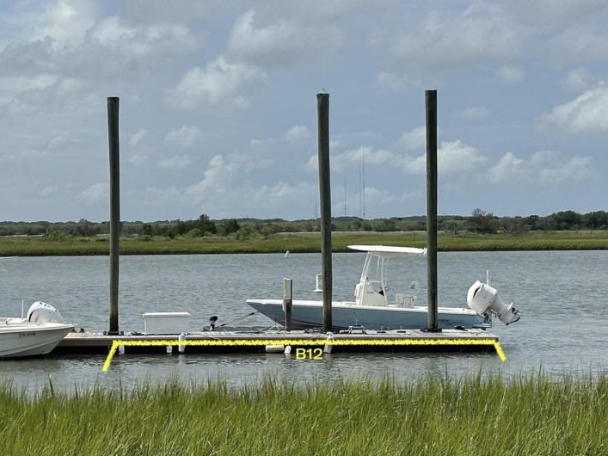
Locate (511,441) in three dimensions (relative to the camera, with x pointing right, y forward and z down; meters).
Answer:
(2.07, 9.74, 2.13)

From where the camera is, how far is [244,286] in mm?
51341

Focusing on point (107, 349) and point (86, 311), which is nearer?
point (107, 349)

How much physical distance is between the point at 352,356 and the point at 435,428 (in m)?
13.0

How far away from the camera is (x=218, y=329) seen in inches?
999

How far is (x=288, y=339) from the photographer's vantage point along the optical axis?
23146mm

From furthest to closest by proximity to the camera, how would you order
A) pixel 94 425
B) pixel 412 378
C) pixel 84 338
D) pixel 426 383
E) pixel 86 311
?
pixel 86 311, pixel 84 338, pixel 412 378, pixel 426 383, pixel 94 425

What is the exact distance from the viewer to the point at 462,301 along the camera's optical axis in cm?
4186

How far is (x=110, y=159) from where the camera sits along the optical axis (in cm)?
2415

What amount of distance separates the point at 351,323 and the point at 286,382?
12433 mm

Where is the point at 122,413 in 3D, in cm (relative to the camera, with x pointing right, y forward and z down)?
(-207, 1108, 211)

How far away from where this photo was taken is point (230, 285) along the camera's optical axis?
5289 centimetres

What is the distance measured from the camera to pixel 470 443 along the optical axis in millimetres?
9241

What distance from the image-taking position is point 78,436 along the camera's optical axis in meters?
9.74

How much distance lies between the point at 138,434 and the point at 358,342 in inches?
519

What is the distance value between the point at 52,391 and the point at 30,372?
1055 cm

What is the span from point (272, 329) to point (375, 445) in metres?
15.5

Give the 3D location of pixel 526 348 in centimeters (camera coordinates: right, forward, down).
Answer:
(614, 2694, 333)

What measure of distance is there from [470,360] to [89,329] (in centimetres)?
1367

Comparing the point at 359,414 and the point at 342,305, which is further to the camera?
the point at 342,305

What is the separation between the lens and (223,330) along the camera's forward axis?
24872mm

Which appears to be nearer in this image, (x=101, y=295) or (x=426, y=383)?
(x=426, y=383)

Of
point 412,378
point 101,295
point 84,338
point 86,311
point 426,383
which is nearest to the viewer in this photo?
point 426,383
